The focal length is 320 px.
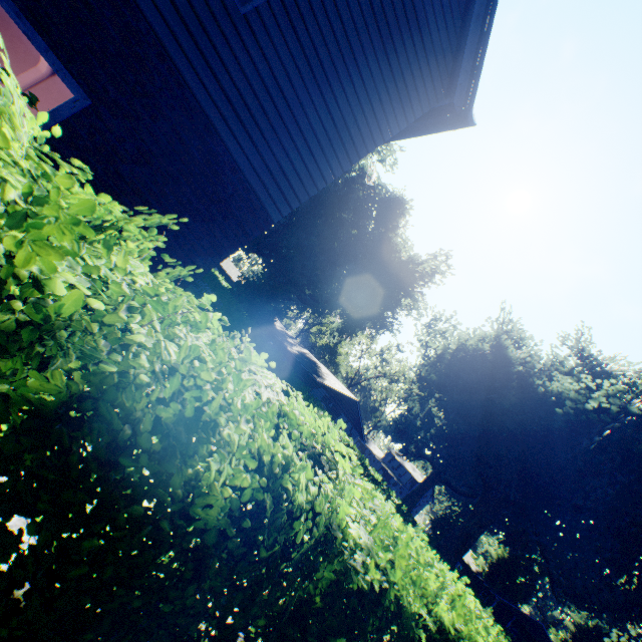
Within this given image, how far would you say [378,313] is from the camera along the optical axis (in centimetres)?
3712

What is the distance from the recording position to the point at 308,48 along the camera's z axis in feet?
13.3

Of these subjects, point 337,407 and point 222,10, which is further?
point 337,407

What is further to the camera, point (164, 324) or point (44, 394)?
point (44, 394)

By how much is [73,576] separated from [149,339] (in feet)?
2.61

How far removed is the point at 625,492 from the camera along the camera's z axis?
65.0ft

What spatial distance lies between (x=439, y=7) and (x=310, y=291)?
3679 cm

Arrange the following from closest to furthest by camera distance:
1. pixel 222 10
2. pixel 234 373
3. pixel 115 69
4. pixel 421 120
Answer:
pixel 234 373
pixel 115 69
pixel 222 10
pixel 421 120

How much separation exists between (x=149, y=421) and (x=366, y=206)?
38.8 metres

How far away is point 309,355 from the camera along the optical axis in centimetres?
4316

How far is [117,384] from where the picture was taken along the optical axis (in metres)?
1.15

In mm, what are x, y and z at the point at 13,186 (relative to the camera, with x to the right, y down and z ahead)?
(-973, -427, 1016)

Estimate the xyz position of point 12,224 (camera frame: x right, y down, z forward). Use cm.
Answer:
(-83, -26, 87)

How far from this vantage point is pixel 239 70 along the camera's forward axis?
3795 mm

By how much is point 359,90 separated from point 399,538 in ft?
17.6

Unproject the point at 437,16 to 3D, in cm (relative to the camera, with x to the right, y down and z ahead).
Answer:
(170, -442, 466)

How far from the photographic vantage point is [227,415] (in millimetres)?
1765

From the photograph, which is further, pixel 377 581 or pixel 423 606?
pixel 423 606

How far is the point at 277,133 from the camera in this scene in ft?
13.8

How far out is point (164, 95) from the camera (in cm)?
356

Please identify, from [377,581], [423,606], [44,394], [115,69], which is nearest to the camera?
[44,394]

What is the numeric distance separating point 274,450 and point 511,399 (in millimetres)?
26072

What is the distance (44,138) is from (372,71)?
442cm
